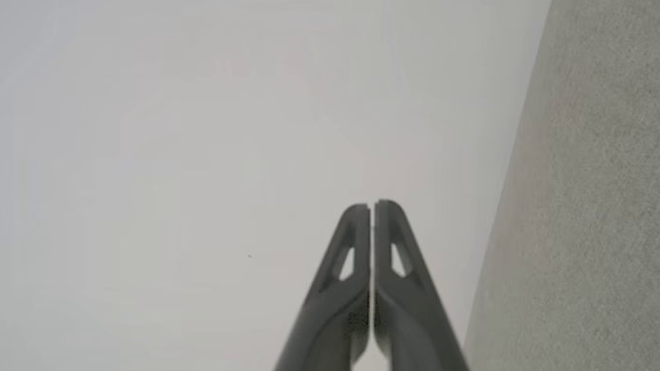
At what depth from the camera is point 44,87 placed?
0.532 metres

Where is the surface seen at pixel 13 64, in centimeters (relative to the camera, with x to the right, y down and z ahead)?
(-34.3, -13.2, 51.7)

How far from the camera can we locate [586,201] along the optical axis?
10.69 inches

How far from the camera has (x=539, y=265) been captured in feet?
1.159

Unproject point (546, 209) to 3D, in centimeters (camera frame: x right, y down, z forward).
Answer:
(16.0, 1.8, 34.1)

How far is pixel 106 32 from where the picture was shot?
19.64 inches

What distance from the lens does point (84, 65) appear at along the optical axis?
1.700 feet

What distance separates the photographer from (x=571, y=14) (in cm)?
30.5

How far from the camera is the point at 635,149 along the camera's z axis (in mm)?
221

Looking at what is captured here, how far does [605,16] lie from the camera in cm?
25.1

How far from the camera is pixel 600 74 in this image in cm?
25.9

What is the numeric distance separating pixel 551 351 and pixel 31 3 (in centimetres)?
57.0

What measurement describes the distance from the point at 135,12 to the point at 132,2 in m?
0.011

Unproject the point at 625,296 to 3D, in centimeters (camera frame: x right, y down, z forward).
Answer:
(14.7, 5.6, 23.1)

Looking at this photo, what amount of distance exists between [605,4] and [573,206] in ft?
0.408

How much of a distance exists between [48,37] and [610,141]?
53.5cm
